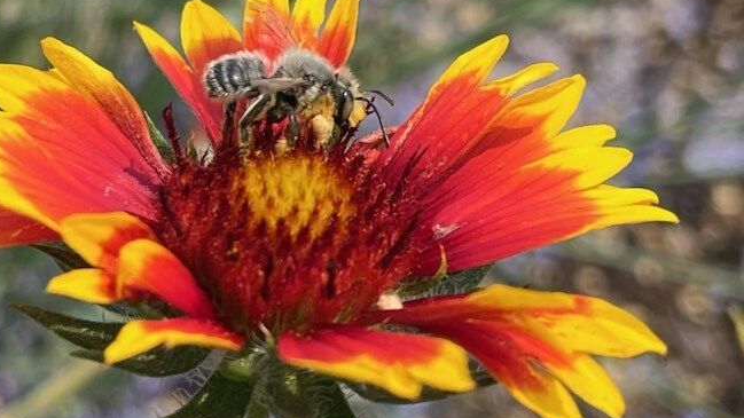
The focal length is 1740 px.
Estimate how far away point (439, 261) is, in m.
0.135
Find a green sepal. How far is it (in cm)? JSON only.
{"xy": [106, 334], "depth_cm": 11.5}
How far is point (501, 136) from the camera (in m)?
0.138
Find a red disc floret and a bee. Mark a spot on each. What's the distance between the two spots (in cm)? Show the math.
Red disc floret: at (288, 235), depth ≈ 13.0 cm
Bee: at (286, 92), depth ≈ 14.5 cm
Gap across the image ≈ 1.1 cm
Depth gap = 14.5 − 13.0 = 1.5 cm
Straight-line distance = √(gap across the image² + depth gap²) = √(1.1² + 1.5²) = 1.9 cm
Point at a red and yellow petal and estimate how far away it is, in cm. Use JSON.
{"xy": [538, 347], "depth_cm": 11.3}
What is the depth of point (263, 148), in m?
0.141
